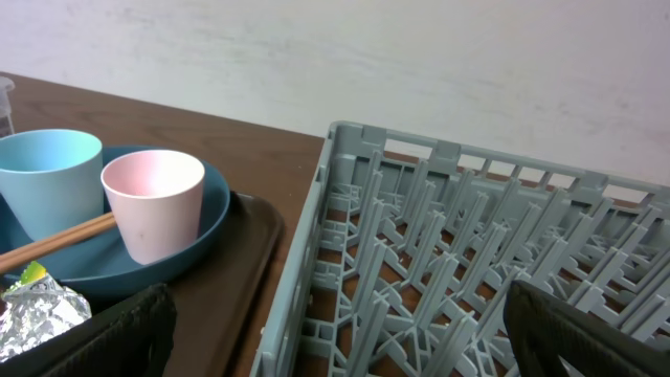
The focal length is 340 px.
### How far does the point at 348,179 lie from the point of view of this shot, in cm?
approx. 40.6 cm

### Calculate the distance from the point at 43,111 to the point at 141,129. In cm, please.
approx. 15.2 cm

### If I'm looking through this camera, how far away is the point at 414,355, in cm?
approx. 25.1 cm

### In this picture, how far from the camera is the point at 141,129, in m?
approx. 0.520 m

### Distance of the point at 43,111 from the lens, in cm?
approx. 51.5 cm

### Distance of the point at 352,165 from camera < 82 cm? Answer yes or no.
yes

